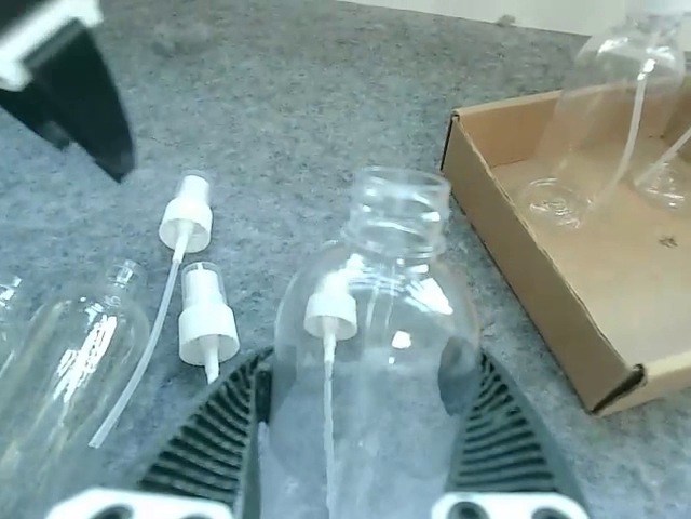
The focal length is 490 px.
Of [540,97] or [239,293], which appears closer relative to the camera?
[239,293]

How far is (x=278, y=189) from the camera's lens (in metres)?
0.266

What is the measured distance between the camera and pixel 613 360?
0.551 ft

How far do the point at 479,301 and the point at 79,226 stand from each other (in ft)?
0.655

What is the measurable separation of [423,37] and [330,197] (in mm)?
185

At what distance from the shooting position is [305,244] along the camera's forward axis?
0.790 ft

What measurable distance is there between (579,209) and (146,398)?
0.226m

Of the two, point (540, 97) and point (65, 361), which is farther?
point (540, 97)

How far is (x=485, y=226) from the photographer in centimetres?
23.6

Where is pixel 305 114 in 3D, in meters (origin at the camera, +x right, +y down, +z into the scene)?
(-0.034, -0.093, 0.310)

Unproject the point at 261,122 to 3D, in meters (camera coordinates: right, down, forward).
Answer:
(-0.060, -0.085, 0.302)

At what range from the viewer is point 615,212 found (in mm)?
261

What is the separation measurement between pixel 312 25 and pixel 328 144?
145 mm

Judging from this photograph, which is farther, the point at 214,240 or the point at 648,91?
the point at 214,240

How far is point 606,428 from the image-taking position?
18.8cm

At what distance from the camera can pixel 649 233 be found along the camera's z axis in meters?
0.252

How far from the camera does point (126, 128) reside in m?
0.180

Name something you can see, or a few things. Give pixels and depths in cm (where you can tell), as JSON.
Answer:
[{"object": "cardboard box", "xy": [506, 231], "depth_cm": 21.7}, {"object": "upright clear bottle", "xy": [373, 303]}]
